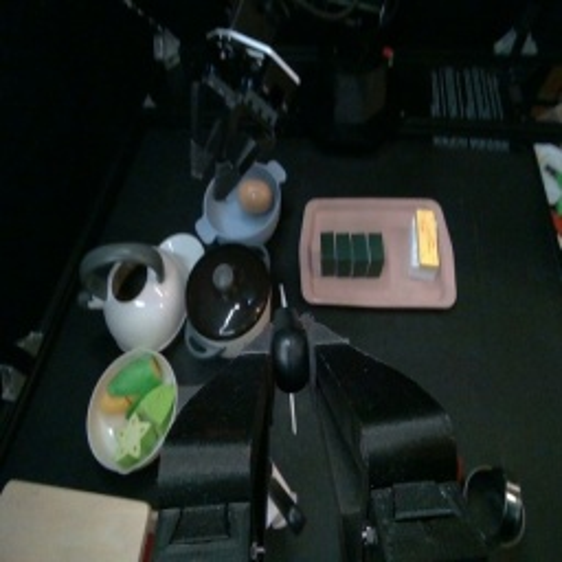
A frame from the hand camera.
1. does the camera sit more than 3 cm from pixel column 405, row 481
yes
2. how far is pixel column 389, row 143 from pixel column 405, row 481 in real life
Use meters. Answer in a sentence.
Measured in 3D, the distance from pixel column 405, row 481 to pixel column 389, row 143 is 0.595 m.
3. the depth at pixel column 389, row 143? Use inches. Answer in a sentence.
Seen from the camera, pixel column 389, row 143 lies at a depth of 23.7 in.
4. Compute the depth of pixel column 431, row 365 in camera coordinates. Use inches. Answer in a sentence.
Relative to the camera, pixel column 431, row 365 sits at a depth of 17.2 in.
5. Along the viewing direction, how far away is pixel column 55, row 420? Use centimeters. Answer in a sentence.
The z-distance from the camera to pixel column 55, row 420 is 45.7 cm.
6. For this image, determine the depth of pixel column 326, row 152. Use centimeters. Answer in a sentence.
Relative to the camera, pixel column 326, row 152 sits at a depth of 60.6 cm.
